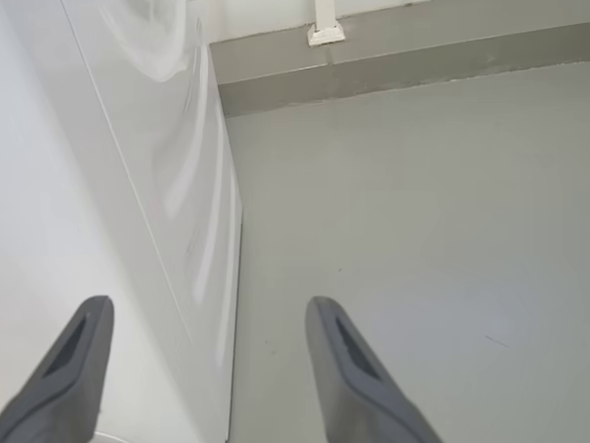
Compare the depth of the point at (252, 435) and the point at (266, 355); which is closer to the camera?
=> point at (252, 435)
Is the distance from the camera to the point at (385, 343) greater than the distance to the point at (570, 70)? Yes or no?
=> no
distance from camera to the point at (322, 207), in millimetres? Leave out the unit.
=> 713
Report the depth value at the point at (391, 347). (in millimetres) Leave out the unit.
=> 527
